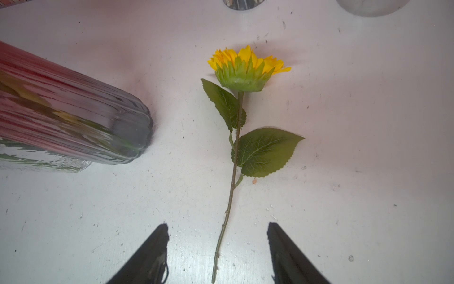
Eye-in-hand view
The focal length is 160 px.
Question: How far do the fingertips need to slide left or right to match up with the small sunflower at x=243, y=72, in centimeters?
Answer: For the small sunflower at x=243, y=72: 2.6 cm to the right.

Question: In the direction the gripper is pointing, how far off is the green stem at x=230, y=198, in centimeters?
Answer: 9.8 cm more.

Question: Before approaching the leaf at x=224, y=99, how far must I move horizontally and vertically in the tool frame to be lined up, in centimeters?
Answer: The in-plane displacement from the gripper axis to the leaf at x=224, y=99 amounts to 0.6 cm to the right and 3.8 cm up.

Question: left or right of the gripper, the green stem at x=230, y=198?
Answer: Right, no doubt.

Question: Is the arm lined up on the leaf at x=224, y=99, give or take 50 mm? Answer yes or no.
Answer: yes

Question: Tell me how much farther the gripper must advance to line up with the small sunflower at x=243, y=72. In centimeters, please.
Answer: About 12.9 cm.

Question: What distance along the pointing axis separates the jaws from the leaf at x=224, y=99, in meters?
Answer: 0.157 m along the approach axis.

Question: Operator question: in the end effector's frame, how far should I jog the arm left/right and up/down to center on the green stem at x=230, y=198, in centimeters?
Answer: In gripper coordinates, pointing the fingers straight at the green stem at x=230, y=198 calls for a shift of 1.4 cm to the right and 7.3 cm down.

